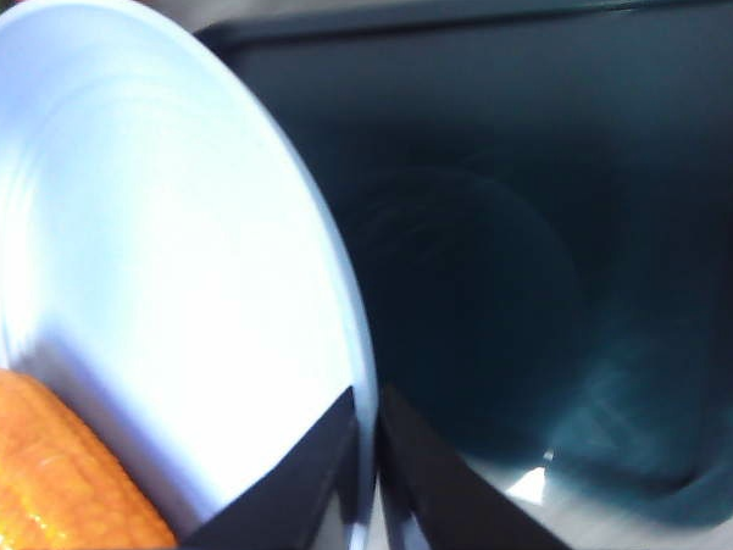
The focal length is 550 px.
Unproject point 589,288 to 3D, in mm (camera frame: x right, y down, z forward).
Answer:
(72, 4, 178)

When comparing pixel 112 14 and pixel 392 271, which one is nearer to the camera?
pixel 112 14

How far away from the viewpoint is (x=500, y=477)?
19.0cm

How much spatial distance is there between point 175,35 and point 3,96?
0.085 m

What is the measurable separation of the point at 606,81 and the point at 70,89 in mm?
172

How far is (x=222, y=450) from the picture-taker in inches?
6.58

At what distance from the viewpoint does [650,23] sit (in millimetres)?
172

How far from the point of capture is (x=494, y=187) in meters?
0.196

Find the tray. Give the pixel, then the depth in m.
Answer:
(516,222), 0.191 m

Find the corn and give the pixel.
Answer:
(39, 477)

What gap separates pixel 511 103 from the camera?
0.195 m

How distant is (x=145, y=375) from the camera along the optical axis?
0.185m

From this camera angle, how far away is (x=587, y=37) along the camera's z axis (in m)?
0.182

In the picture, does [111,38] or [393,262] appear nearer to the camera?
[111,38]

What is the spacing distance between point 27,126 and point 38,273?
5.6 centimetres

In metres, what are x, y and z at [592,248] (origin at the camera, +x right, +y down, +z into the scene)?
(0.073, -0.009, 0.178)

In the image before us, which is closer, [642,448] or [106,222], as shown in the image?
[642,448]

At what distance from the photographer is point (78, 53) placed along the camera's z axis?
0.539ft
